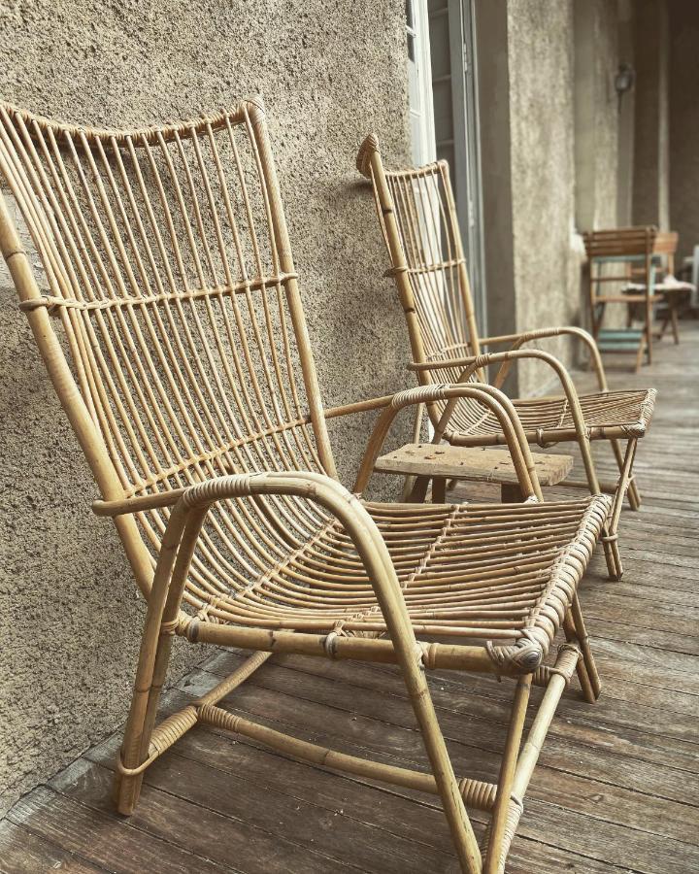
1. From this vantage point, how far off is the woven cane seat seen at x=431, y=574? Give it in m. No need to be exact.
1.47 metres
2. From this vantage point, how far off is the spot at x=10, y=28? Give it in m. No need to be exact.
1.46 metres
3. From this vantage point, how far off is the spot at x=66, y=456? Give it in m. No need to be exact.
1.57 metres
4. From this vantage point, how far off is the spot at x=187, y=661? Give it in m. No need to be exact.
1.80 metres
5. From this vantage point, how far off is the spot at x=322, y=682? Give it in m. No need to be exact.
1.76 metres
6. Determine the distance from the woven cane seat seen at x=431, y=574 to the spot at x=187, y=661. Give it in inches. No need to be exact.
21 inches
